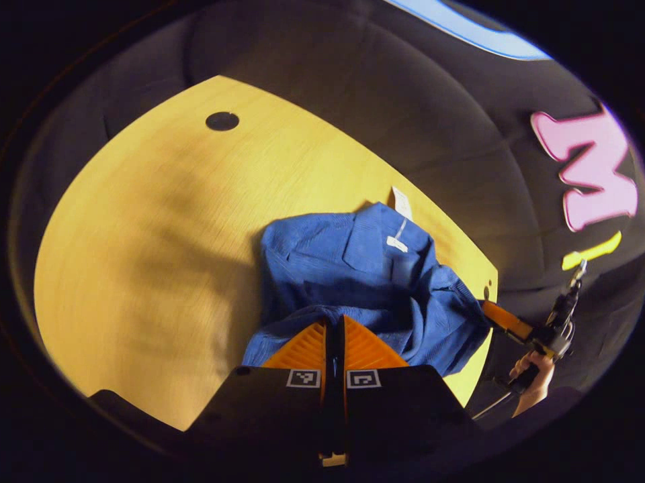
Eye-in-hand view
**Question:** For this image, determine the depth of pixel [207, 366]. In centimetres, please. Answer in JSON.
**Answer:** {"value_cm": 18.9}

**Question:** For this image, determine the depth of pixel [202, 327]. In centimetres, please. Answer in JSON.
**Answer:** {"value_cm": 20.5}

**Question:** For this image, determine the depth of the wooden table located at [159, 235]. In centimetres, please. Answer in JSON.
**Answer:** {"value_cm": 21.6}

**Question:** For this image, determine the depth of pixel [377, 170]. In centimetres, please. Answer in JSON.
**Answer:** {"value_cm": 42.0}

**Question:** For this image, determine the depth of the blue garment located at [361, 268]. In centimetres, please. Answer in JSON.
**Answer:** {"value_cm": 31.5}

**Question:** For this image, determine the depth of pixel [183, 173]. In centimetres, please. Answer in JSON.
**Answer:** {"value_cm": 25.3}

